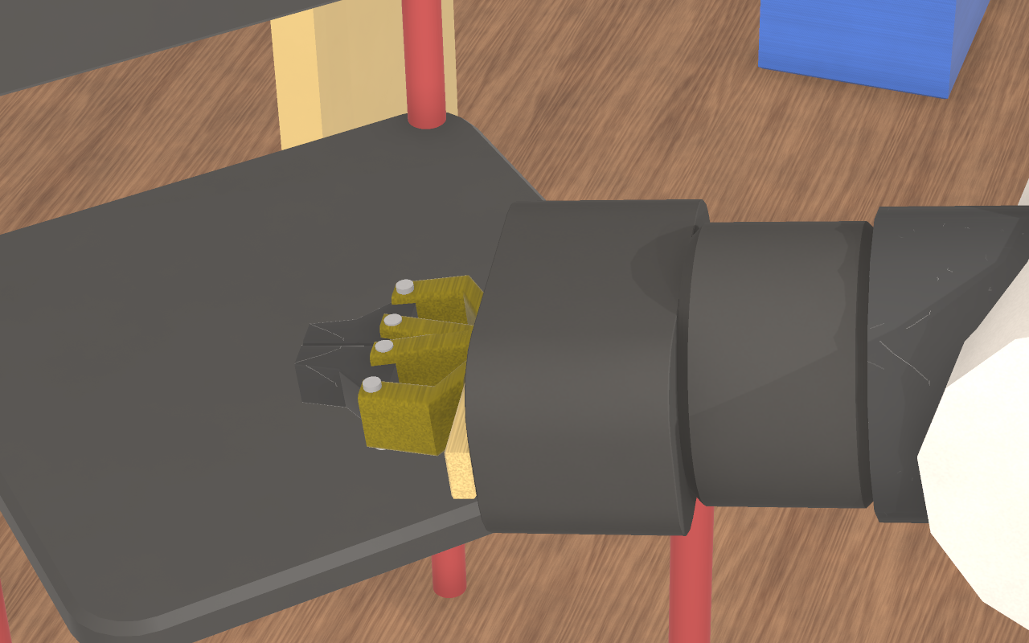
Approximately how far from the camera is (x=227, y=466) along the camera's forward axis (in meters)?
1.698

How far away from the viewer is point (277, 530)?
5.412ft

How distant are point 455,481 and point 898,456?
0.104 metres

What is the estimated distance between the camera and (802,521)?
2.338 m

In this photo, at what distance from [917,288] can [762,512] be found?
68.00 inches

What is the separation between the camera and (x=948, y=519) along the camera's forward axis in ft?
2.085

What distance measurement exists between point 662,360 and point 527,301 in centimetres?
4.0

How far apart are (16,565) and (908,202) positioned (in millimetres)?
950

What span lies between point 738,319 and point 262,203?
4.277 ft

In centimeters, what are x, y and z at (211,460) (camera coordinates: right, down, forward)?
(-18.6, 8.5, 170.3)

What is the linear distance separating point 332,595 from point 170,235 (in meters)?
0.484

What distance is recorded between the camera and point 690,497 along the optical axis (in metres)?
0.669

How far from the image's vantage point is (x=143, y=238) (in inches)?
74.52

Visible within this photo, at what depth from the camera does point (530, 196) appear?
1.923m

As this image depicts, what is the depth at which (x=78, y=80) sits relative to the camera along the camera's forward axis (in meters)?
2.920

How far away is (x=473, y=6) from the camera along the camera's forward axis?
302.4cm

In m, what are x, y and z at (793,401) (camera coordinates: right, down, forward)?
(0.064, 0.018, 0.638)

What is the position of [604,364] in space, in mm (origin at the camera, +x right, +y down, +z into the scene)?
(21, 10, 638)
